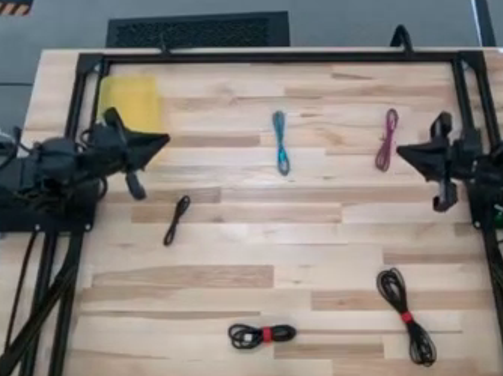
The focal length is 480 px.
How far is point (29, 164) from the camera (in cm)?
85.6
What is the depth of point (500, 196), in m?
0.91
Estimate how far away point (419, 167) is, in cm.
84.3
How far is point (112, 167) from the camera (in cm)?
87.3
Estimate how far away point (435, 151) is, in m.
0.85
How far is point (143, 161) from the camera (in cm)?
91.0
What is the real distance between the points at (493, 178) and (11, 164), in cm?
84.9
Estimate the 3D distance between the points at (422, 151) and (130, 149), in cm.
54.1
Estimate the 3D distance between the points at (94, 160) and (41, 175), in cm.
8.9
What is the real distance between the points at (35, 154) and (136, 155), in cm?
16.5
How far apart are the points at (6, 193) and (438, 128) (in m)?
0.81
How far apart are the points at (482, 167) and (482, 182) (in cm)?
7.5
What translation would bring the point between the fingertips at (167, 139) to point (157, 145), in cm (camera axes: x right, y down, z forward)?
-1.6, 1.1, -1.8
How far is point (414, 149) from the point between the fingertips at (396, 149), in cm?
3.3
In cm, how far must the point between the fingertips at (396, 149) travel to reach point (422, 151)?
4.8
